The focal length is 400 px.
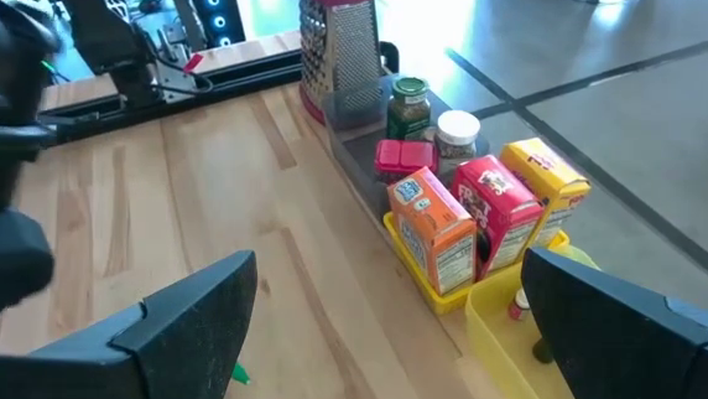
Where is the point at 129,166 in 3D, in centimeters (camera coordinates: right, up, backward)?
(-31.5, 4.6, -56.7)

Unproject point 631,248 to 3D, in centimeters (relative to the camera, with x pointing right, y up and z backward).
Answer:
(101.6, -17.9, -143.7)

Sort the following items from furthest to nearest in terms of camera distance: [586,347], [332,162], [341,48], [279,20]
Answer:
[279,20]
[332,162]
[341,48]
[586,347]

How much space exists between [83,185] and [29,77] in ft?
1.221

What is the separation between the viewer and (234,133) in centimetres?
61.1

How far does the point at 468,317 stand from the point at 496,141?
65.62 inches

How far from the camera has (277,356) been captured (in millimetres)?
379

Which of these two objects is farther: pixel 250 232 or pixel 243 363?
pixel 250 232

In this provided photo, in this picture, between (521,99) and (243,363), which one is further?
(521,99)

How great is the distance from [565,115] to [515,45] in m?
0.741

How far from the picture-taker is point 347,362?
37.2cm

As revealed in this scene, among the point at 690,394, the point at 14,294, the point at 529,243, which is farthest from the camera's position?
the point at 529,243

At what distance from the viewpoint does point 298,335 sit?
39.2cm

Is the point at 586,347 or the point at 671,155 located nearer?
the point at 586,347

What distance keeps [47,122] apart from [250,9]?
2.649 meters

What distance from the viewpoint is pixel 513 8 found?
2.838 meters

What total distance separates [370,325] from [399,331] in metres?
0.029

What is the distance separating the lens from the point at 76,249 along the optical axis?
0.472m

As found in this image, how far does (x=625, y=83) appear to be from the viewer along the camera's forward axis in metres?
2.149

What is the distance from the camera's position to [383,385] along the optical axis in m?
0.357

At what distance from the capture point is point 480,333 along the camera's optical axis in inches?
13.24

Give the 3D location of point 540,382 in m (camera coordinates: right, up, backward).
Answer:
(0.167, -0.163, -0.353)

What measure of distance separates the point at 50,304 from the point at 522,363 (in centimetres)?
48.1
